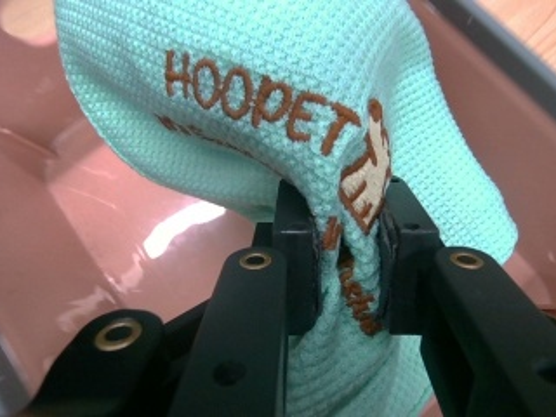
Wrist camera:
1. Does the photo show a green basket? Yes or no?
no
